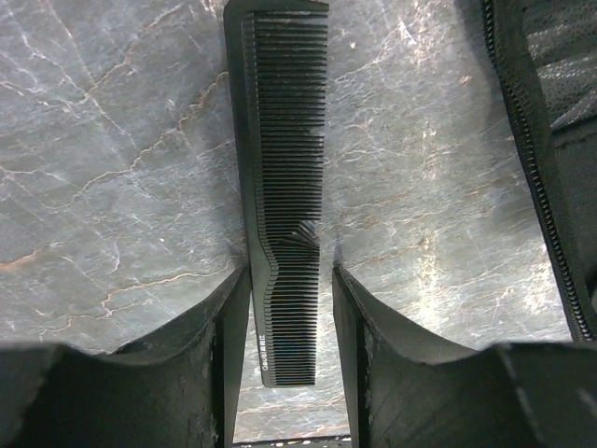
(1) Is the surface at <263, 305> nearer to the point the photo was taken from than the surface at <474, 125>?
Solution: no
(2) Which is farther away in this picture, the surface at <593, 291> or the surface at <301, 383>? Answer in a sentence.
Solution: Comparing the surface at <301, 383> and the surface at <593, 291>, the more distant object is the surface at <301, 383>.
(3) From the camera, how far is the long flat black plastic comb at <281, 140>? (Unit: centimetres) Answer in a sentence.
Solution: From the look of it, the long flat black plastic comb at <281, 140> is 11.4 centimetres from the camera.
